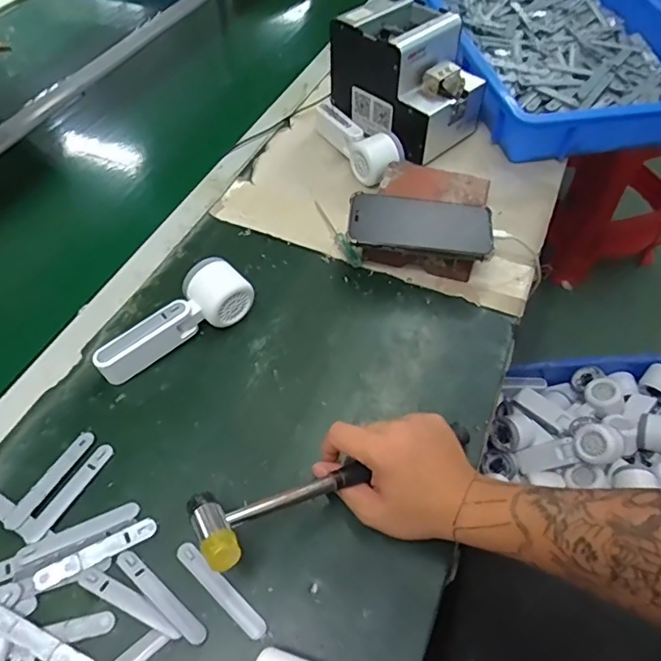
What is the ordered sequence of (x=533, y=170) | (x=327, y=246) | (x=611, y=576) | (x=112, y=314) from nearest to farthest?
1. (x=611, y=576)
2. (x=112, y=314)
3. (x=327, y=246)
4. (x=533, y=170)

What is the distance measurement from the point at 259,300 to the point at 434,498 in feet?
0.981

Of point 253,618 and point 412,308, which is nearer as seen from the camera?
point 253,618

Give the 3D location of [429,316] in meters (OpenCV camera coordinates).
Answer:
(0.111, -0.016, 0.584)

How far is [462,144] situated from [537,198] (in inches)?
5.64

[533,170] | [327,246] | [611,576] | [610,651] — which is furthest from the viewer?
[533,170]

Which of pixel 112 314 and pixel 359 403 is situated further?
pixel 112 314

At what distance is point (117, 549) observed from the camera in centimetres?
42.6

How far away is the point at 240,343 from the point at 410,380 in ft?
0.601

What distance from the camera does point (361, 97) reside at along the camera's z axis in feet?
2.370

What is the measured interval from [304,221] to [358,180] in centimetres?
10.5

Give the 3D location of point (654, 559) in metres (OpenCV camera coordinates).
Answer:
(0.212, 0.150, 0.342)

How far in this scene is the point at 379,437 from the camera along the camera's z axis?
41.6cm

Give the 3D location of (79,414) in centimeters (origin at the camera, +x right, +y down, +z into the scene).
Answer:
(-24.0, 8.0, 49.8)

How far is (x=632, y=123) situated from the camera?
0.717 metres

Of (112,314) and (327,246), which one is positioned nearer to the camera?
(112,314)

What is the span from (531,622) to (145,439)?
16.07 inches

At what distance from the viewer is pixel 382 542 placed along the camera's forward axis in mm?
427

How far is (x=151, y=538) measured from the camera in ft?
1.421

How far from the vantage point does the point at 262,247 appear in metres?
0.634

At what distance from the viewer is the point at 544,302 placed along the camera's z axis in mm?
1629

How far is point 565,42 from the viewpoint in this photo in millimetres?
855

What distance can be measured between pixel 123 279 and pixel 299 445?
294 mm
